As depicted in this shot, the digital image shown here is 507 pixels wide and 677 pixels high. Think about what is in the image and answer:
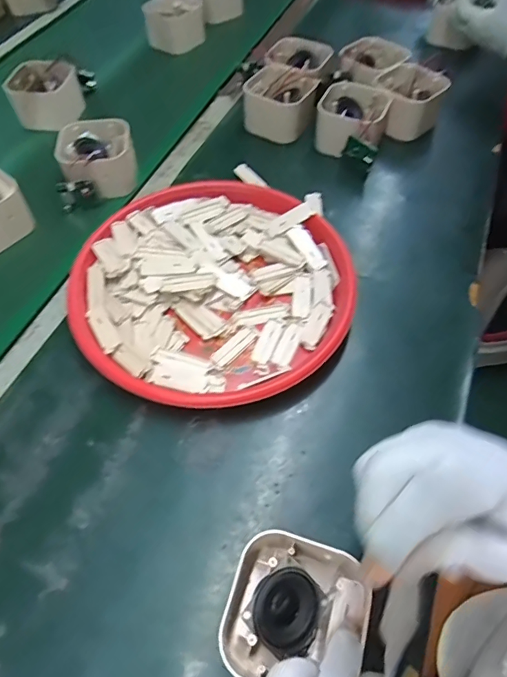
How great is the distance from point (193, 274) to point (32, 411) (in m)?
0.204

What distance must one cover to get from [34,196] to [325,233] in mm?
414

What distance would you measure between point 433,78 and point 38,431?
677 millimetres

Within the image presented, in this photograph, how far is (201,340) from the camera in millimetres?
462

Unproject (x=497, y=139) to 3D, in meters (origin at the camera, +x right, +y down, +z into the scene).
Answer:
(0.497, -0.406, 0.932)

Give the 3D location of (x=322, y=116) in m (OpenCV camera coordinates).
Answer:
(0.092, -0.297, 0.611)

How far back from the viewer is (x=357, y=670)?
0.274 m

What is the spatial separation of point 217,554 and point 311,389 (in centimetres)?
17.3

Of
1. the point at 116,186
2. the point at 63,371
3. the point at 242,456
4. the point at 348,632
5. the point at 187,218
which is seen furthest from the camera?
the point at 116,186

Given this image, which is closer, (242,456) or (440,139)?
(242,456)

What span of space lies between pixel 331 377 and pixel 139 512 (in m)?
0.218

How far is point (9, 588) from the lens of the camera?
1.140 ft

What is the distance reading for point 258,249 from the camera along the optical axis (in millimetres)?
517

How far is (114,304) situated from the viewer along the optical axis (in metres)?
0.466

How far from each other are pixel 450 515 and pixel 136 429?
11.35 inches

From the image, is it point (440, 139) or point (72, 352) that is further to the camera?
point (440, 139)

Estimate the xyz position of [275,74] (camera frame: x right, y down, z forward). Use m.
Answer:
(0.031, -0.376, 0.651)

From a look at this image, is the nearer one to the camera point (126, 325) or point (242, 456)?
point (242, 456)

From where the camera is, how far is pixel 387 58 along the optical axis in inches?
27.40

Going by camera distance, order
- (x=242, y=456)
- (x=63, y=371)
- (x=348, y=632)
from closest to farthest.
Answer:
(x=348, y=632), (x=242, y=456), (x=63, y=371)

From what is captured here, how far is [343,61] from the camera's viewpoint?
0.693 metres

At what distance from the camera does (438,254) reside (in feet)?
1.760

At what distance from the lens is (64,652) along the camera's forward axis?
32.5cm
